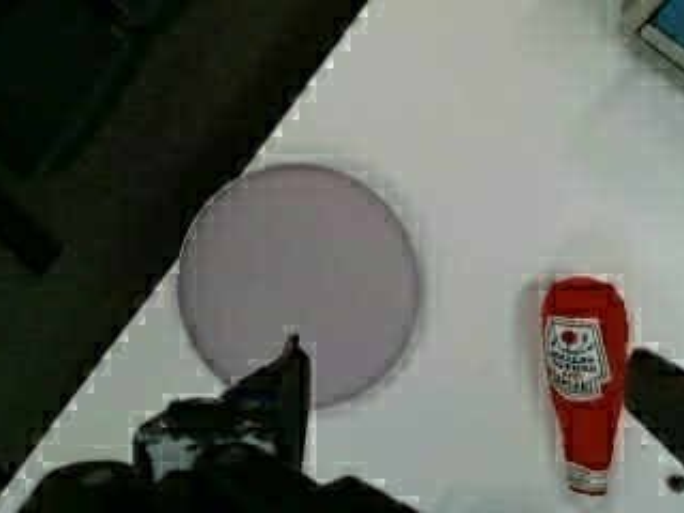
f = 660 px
**Question:** Give me the depth of the surface at (240, 479). I need it in millimeters. No need to be exact. Write numbers in words.
**Answer:** ninety-five millimetres

**Question:** Could you tell me how far apart the surface at (682, 383) and the surface at (377, 475) really are? I need it in millimeters. No need to be exact. Write numbers in words.
**Answer:** three hundred ninety-seven millimetres

**Question:** State how much farther from the camera the surface at (682, 383) is than the surface at (266, 475). I need it in millimeters. No need to be exact. Write numbers in words.
**Answer:** forty-nine millimetres

**Question:** Tell me the distance from the camera to the surface at (377, 475). I need it in millimeters. No need to be exact. Write numbers in words.
**Answer:** five hundred thirteen millimetres

**Question:** What is the Euclidean distance between the surface at (266, 475) and the surface at (240, 479)? I need it in millimeters. No need to be exact. Write numbers in words.
**Answer:** four millimetres

